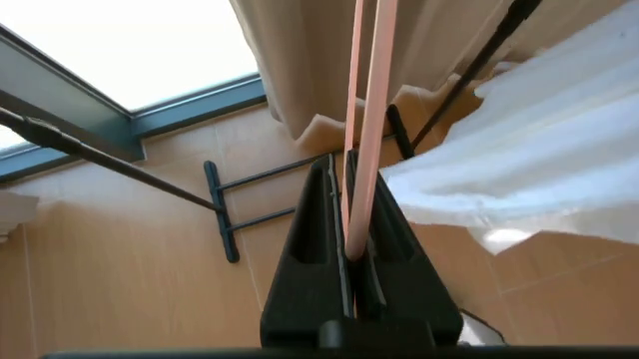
<question>How far does the camera sit from pixel (42, 294)?</question>
<answer>1.24 m</answer>
<question>How much distance separates the camera from pixel (129, 286)?</question>
<answer>1.23 m</answer>
<question>Give me the depth of pixel (203, 16).</question>
<answer>1.01 m</answer>
<question>Where along the depth axis is pixel (60, 263), counting from the camera?</question>
<answer>1.27 m</answer>
<question>i need the depth for pixel (87, 260)</question>
<answer>1.26 m</answer>
<question>Please give distance of pixel (488, 336) from pixel (129, 286).</question>
<answer>1.23 m</answer>
